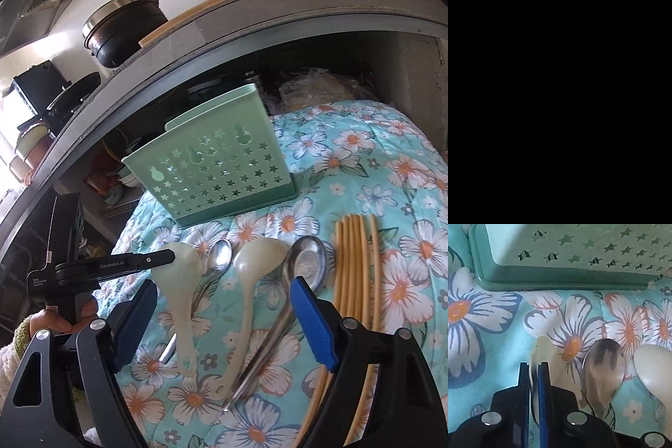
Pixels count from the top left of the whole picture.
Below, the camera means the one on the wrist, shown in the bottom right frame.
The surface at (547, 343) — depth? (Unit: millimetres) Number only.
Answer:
151
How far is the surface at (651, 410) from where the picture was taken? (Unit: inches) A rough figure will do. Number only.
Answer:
8
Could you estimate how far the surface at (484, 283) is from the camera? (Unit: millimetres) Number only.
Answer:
139
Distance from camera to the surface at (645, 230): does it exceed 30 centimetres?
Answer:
No.
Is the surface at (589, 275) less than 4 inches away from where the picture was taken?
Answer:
No.
